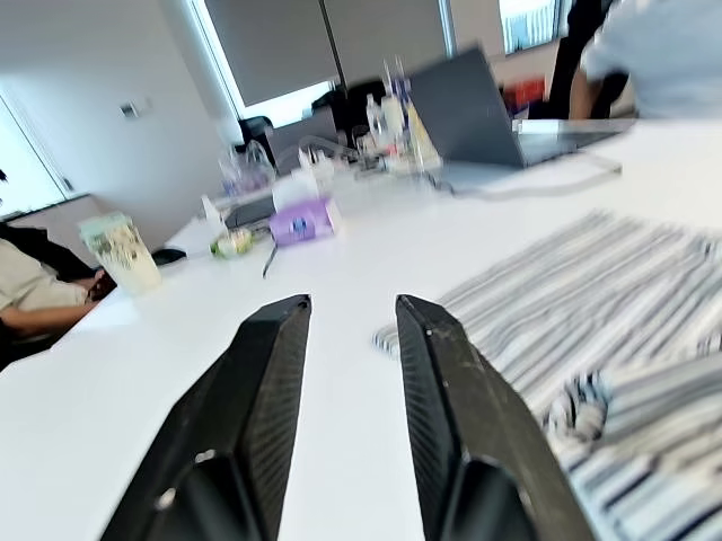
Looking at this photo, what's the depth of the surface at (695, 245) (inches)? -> 12.9 in.
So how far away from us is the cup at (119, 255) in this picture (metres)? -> 0.645 m.
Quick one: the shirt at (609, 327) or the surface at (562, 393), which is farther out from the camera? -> The shirt at (609, 327).
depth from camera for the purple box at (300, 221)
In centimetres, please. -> 65.6 cm.
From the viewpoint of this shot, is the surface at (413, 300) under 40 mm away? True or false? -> False.
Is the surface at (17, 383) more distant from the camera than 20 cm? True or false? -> True.
